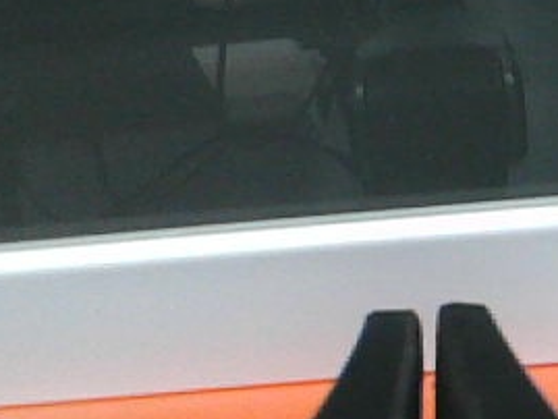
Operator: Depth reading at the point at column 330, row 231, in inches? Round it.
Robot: 9 inches
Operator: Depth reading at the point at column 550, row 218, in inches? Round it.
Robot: 8 inches
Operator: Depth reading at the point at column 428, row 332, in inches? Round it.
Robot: 9 inches
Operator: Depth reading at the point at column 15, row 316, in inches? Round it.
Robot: 9 inches
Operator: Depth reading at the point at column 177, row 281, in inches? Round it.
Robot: 9 inches
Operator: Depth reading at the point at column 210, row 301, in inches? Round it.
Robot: 9 inches
